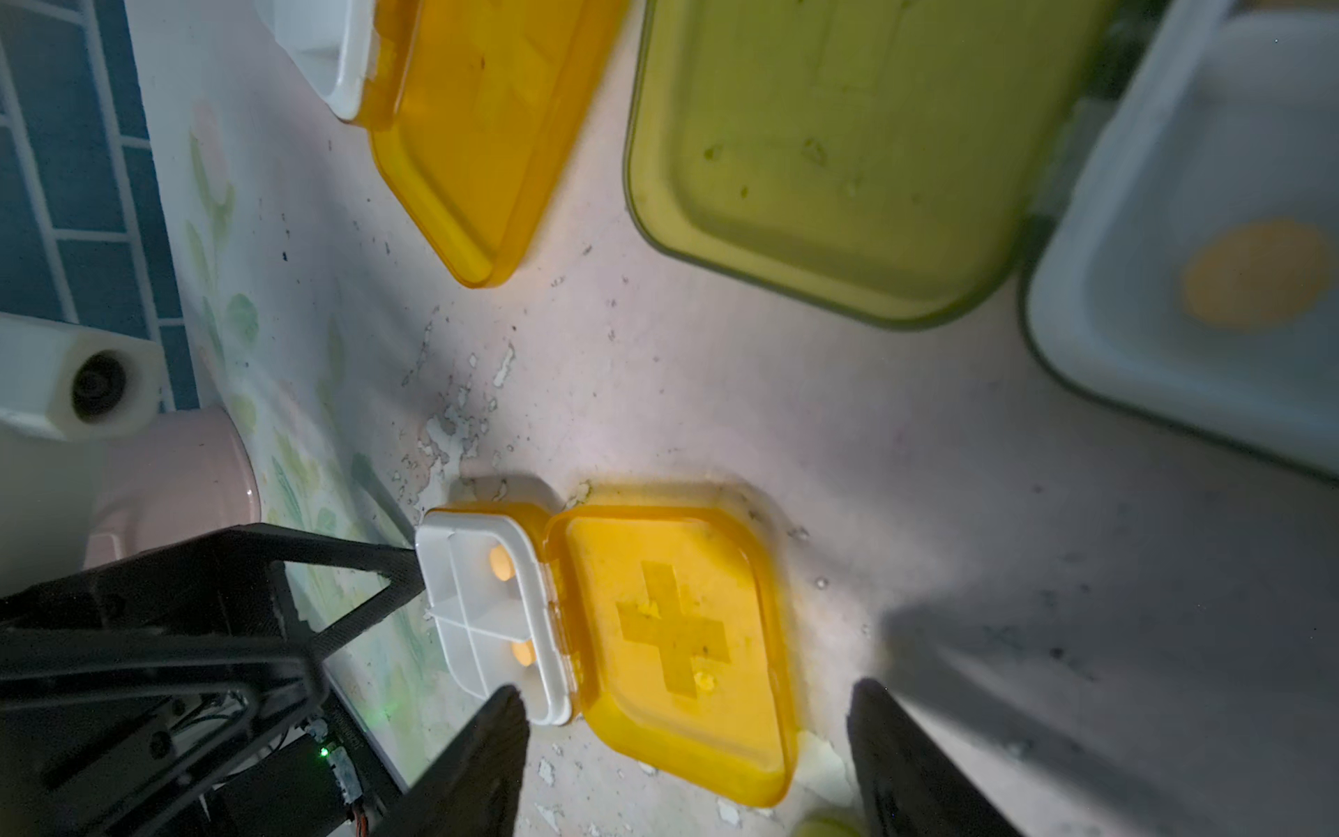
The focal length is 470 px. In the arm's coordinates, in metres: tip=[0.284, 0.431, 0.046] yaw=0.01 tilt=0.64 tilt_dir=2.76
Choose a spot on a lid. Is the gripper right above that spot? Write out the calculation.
Lid: pixel (681, 637)
Where the gripper would land: (739, 624)
Error right in the picture ≈ -0.017 m
Error up in the picture ≈ -0.011 m
Picture right, in the arm's axes = (cos(yaw), sin(yaw)) = (cos(0.01), sin(0.01)) = (1.000, 0.010)
Picture up, in the arm's axes = (-sin(yaw), cos(yaw)) = (-0.010, 1.000)
Move = error right × picture right + error up × picture up = -0.017 × (1.000, 0.010) + (-0.011) × (-0.010, 1.000) = (-0.017, -0.011) m
New position = tip + move = (0.284, 0.431) + (-0.017, -0.011) = (0.267, 0.420) m
Length of the move = √((-0.017)² + (-0.011)²) = 0.02025 m
Lined up (within 0.02 m)? 0.02025 ≥ 0.02, so no
